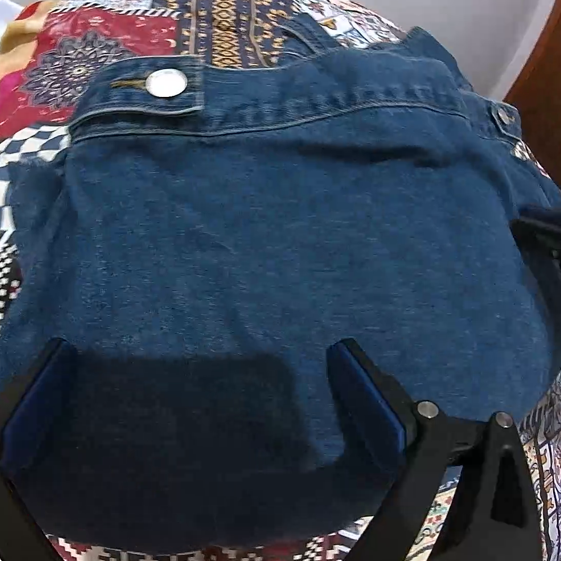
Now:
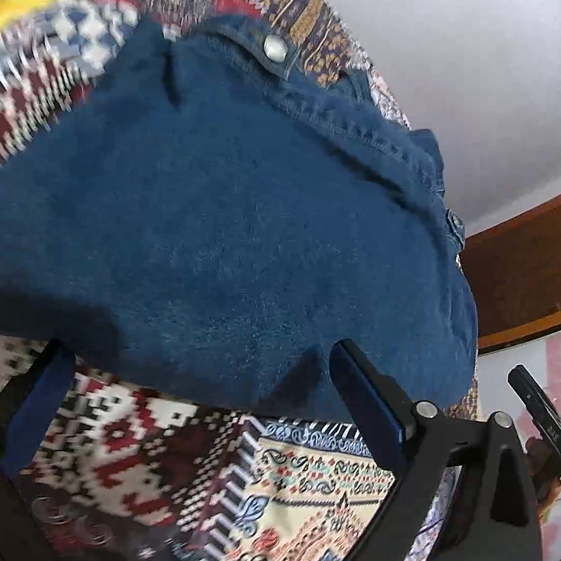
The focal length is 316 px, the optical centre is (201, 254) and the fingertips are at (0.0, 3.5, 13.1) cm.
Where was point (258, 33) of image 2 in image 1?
[135, 82]
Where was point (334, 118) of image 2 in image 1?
[296, 106]
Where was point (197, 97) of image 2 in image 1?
[112, 209]
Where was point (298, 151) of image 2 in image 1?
[265, 179]
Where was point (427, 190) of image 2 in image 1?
[454, 114]
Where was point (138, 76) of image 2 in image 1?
[43, 235]
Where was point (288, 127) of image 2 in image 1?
[241, 159]
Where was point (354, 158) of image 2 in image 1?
[344, 145]
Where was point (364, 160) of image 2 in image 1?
[359, 139]
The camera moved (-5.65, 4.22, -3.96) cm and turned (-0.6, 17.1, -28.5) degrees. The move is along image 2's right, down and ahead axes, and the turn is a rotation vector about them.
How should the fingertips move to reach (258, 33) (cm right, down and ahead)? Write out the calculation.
Match in image 1: (135, 82)
Lens distortion: too large to triangulate
Estimated depth ≈ 15.5 cm
Right of the camera ≈ 3.4 cm
Down from the camera ≈ -13.4 cm
Offset = (right, down, depth) - fingertips = (3.4, -13.4, 15.5) - (0.0, 3.5, 13.1) = (3.4, -16.9, 2.4) cm
Between the fingers? no
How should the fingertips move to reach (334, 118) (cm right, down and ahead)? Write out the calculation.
Match in image 1: (296, 106)
Lens distortion: too large to triangulate
Estimated depth ≈ 18.5 cm
Right of the camera ≈ 8.9 cm
Down from the camera ≈ -9.1 cm
Offset = (right, down, depth) - fingertips = (8.9, -9.1, 18.5) - (0.0, 3.5, 13.1) = (8.9, -12.6, 5.4) cm
Between the fingers? no
